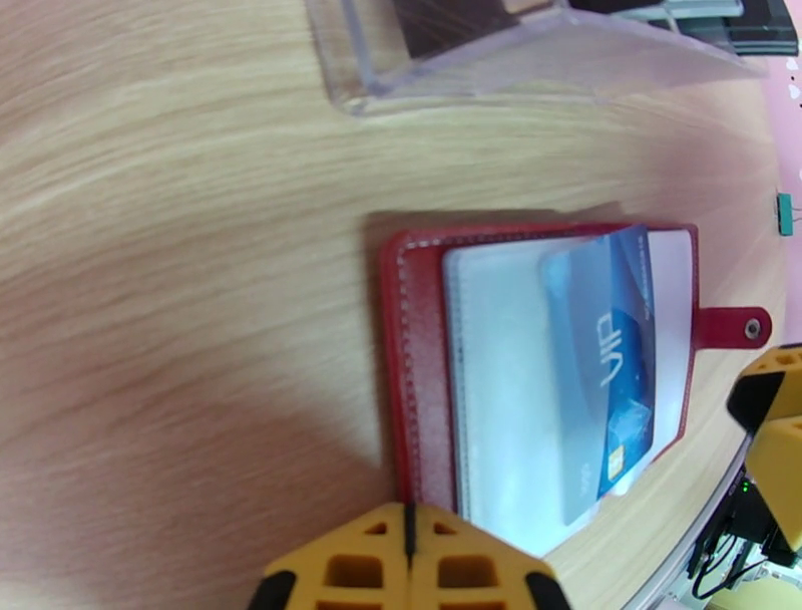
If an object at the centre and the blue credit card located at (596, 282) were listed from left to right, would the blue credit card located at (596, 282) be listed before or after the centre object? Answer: after
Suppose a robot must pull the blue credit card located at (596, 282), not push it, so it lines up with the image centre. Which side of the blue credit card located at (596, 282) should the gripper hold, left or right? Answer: left
